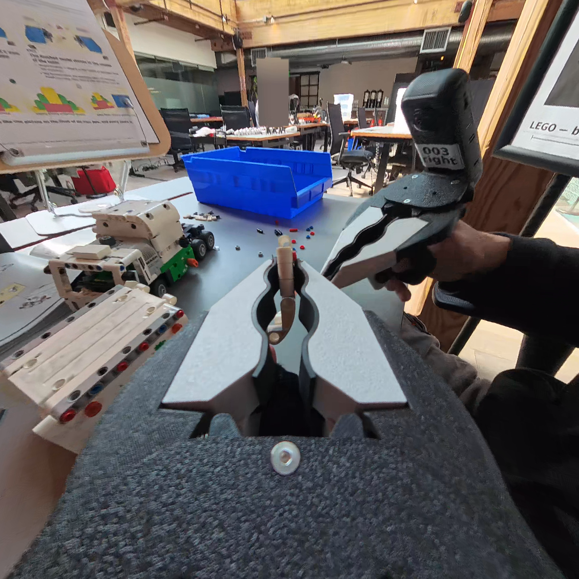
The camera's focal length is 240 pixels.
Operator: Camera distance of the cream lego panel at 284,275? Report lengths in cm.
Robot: 12.1 cm
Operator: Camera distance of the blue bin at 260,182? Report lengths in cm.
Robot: 49.1 cm
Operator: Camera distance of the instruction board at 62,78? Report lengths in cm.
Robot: 41.7 cm
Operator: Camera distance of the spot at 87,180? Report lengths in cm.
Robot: 325.4 cm
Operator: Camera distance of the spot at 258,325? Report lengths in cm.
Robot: 9.0 cm
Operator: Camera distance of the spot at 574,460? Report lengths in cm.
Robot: 18.0 cm
